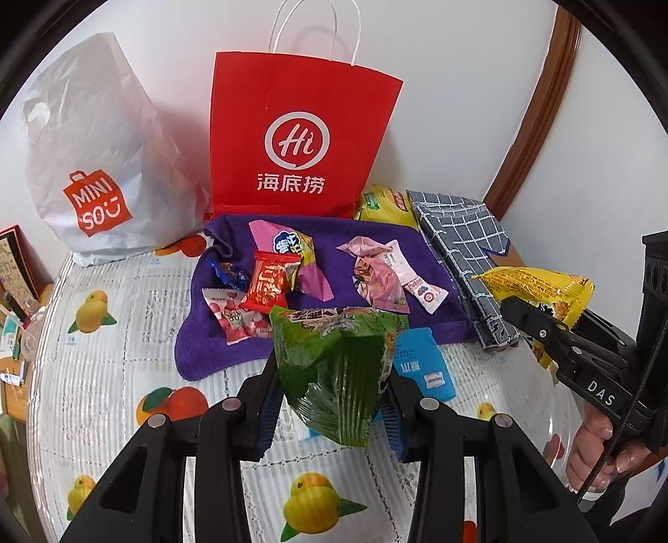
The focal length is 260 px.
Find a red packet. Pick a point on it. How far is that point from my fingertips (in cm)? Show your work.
Where the fingertips would meet: at (328, 357), depth ≈ 13.1 cm
Red packet: at (269, 284), depth ≈ 26.4 cm
Ahead = object depth − fingertip depth = 26.4 − 13.1 = 13.3 cm
Right of the fingertips ≈ -6.2 cm
Down from the fingertips ≈ -4.1 cm
Straight-line distance = √(ahead² + right² + down²) = √(13.3² + (-6.2)² + (-4.1)²) = 15.2 cm
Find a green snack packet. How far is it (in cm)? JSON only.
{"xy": [338, 368], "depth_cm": 7.3}
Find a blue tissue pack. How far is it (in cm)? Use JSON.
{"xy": [422, 368], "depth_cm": 23.1}
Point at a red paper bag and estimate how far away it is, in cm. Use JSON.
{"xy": [301, 142], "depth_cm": 29.2}
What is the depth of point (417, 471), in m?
0.213
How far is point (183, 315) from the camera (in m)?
0.271
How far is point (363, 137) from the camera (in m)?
0.298
